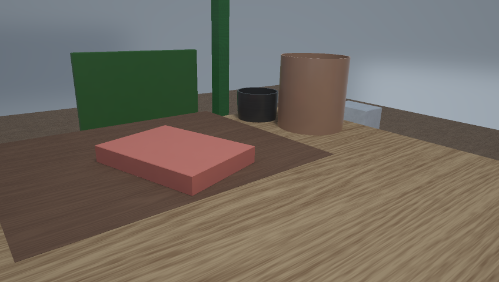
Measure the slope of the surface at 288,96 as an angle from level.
90°
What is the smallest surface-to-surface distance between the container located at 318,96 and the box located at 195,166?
186 mm
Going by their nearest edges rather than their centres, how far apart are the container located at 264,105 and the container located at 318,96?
12 mm
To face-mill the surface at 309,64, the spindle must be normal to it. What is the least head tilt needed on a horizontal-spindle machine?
0°
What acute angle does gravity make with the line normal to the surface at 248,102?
89°
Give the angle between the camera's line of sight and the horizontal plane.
18°
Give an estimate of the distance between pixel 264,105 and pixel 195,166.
345 mm
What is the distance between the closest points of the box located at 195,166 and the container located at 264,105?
197 mm
